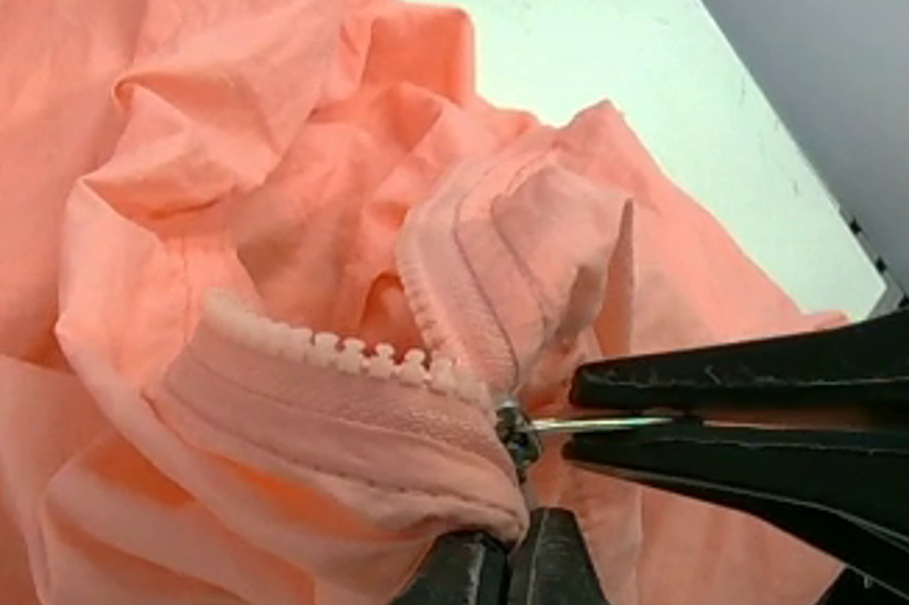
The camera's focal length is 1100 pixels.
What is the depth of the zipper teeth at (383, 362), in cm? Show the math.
Real span ≈ 3.6 cm
Endpoints: (206, 313), (488, 392)
Span in the image = √((488 − 206)² + (392 − 313)²) = 293 px
Distance from the camera = focal length × real span ÷ span in the image = 1100 × 3.6 ÷ 293 = 13.5 cm
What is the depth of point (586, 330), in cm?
16.3
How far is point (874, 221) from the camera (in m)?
0.718
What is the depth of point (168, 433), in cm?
14.9
